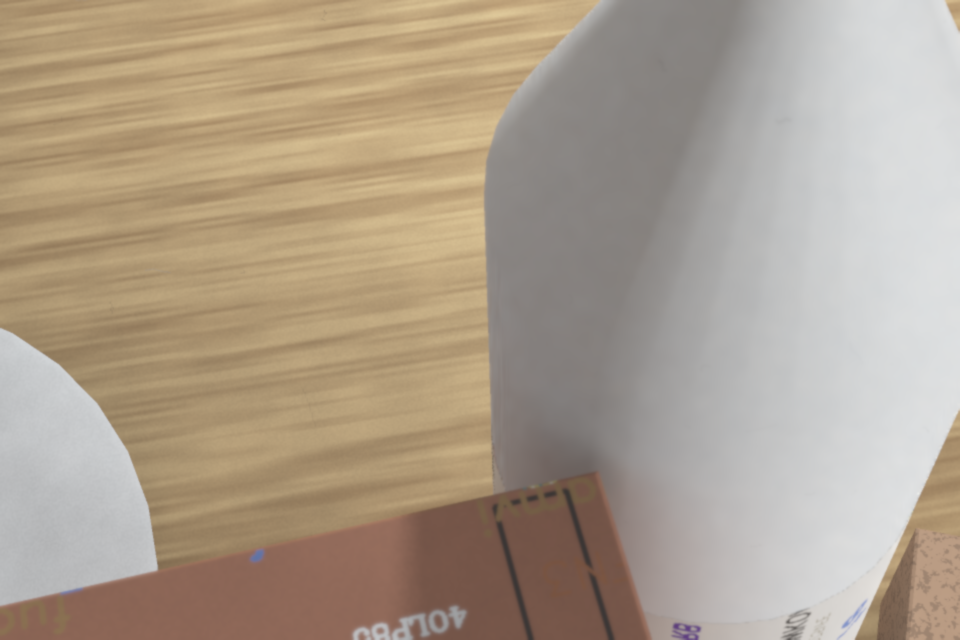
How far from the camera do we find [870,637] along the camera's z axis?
1.515 ft

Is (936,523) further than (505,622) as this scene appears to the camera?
Yes

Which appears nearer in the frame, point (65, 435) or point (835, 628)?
point (835, 628)

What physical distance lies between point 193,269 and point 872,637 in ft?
0.820

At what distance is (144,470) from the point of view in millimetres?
497

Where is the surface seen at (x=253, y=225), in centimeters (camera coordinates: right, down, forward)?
(-7.8, -3.3, 54.9)

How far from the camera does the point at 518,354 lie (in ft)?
0.867

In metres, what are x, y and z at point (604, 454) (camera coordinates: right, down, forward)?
(0.020, 0.022, 0.261)

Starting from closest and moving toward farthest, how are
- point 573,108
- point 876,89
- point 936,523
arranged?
point 876,89
point 573,108
point 936,523

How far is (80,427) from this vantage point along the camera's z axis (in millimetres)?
486

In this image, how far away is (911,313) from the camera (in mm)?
232

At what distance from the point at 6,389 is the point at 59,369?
0.71 inches

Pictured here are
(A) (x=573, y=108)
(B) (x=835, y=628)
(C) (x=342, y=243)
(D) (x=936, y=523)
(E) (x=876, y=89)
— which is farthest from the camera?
(C) (x=342, y=243)

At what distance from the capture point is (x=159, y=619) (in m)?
0.244

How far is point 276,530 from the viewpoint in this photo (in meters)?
0.485

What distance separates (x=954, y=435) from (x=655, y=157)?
30.6 centimetres

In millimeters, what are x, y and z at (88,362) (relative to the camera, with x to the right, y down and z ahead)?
(-128, 14, 519)

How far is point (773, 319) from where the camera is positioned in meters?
0.228

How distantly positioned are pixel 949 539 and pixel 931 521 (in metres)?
0.062

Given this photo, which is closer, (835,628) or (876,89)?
(876,89)

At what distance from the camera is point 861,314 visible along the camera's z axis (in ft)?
0.751

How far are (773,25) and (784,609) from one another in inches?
5.18

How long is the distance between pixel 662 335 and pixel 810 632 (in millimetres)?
109
